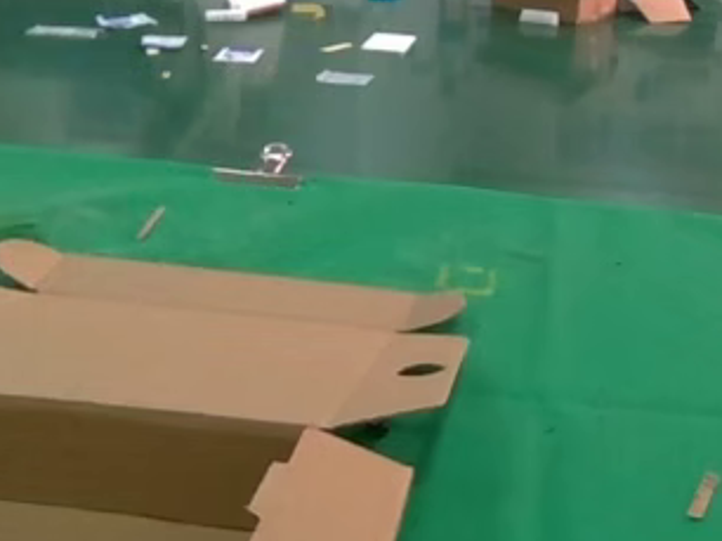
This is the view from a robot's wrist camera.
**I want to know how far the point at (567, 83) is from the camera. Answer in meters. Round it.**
3.29

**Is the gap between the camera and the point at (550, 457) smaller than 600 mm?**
yes

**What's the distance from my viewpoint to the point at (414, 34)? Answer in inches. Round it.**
147

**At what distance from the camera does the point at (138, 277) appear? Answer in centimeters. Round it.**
64

